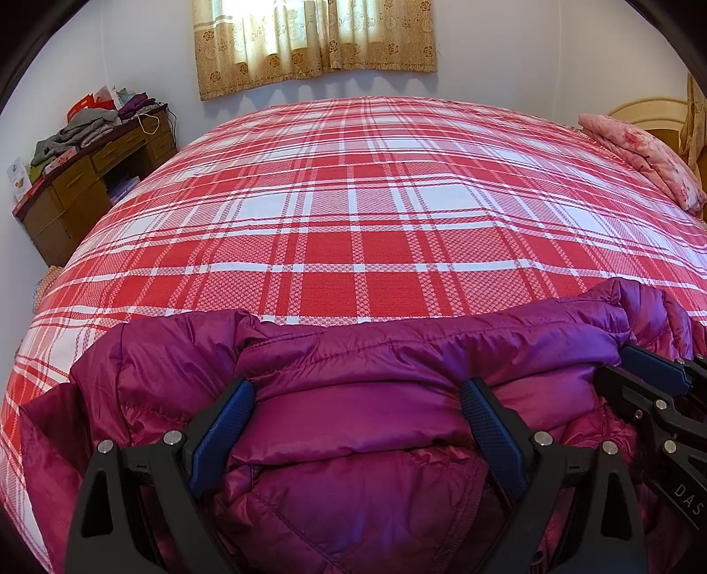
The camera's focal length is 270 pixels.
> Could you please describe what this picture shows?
A gripper is at a shiny purple quilted garment on a bed with a red-and-white plaid cover, with a cluttered wooden desk and a curtained window in the background.
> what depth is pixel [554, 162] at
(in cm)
30.9 cm
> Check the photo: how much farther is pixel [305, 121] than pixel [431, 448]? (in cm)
38.6 cm
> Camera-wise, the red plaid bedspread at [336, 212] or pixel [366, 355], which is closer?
pixel [366, 355]
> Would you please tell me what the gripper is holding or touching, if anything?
A purple quilted garment
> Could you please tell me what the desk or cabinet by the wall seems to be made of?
Brown wood
